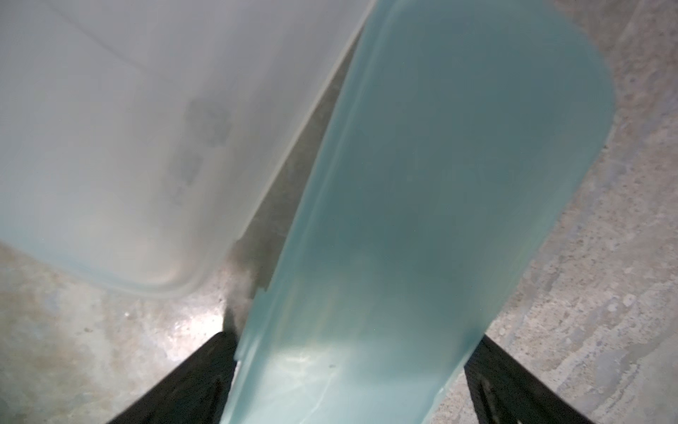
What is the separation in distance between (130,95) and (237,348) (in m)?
0.09

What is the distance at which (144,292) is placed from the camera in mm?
87

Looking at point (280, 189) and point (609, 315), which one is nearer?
point (280, 189)

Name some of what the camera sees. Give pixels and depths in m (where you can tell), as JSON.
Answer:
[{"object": "milky translucent case", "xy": [109, 129], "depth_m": 0.070}, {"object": "blue-teal pencil case", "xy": [440, 165]}]

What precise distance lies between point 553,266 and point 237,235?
0.13 metres

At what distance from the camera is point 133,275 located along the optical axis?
0.09 metres

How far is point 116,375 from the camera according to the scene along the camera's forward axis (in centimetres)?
9.7

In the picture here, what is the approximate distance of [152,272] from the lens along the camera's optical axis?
0.280ft

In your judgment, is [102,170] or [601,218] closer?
[102,170]

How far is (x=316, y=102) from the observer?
0.07 metres

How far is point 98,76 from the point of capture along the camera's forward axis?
0.217ft

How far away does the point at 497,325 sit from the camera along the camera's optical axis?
108mm

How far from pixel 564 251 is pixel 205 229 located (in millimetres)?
143

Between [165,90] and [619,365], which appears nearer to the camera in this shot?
[165,90]

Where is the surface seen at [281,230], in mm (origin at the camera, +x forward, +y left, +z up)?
(85, 21, -7)

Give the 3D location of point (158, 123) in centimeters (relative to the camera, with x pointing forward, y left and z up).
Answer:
(7.1, 5.5, 2.4)

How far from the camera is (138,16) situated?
63mm

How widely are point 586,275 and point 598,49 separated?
0.09 metres
